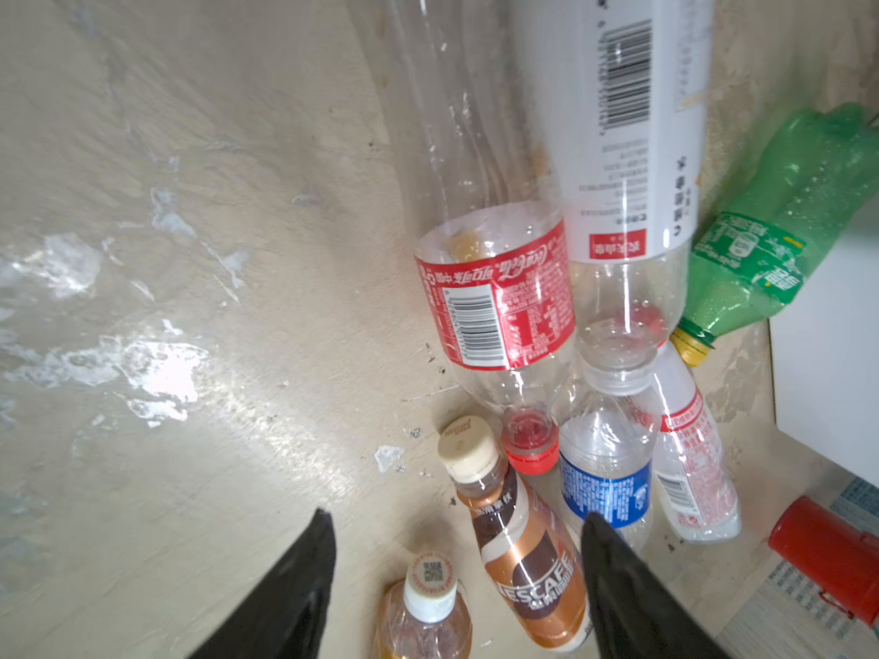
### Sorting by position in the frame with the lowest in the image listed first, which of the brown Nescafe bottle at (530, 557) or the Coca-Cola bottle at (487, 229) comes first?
The brown Nescafe bottle

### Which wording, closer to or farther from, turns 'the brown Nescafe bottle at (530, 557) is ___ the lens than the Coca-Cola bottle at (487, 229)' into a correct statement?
Farther from

